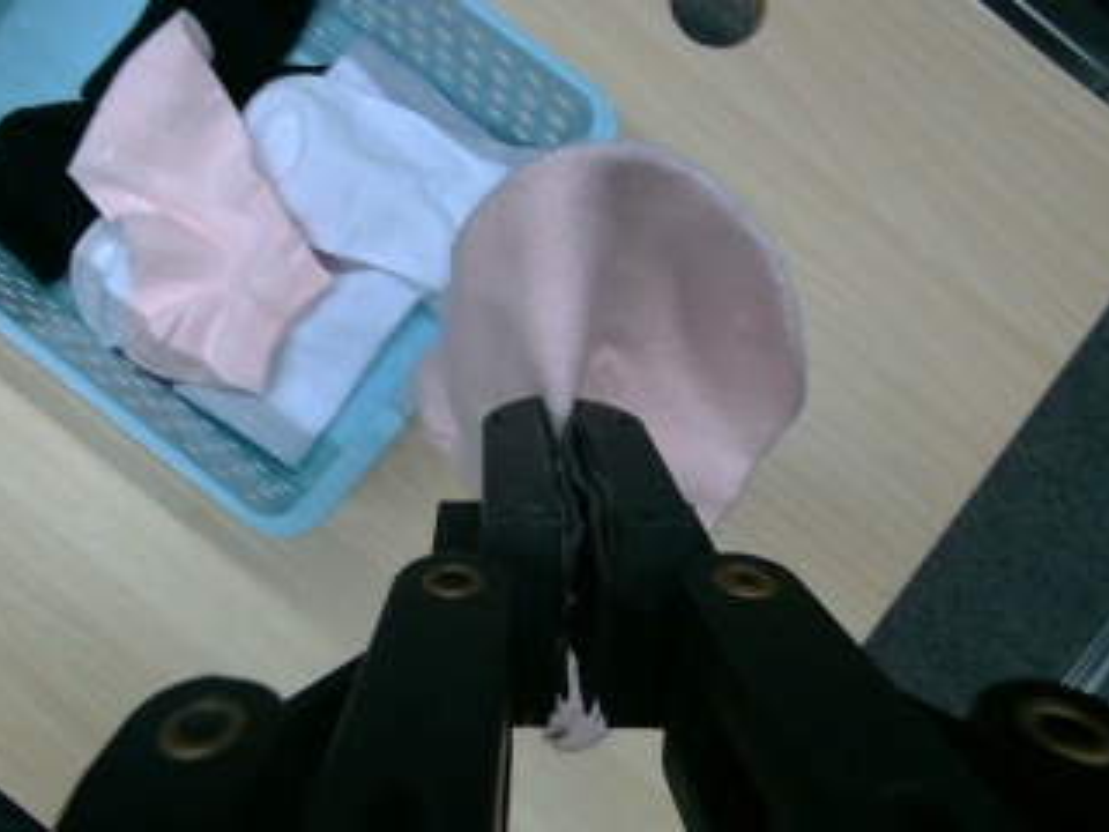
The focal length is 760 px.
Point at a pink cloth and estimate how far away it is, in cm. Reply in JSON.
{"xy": [230, 279], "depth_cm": 34.1}
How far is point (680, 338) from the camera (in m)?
0.144
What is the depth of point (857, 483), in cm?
36.9
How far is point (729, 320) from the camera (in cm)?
13.4
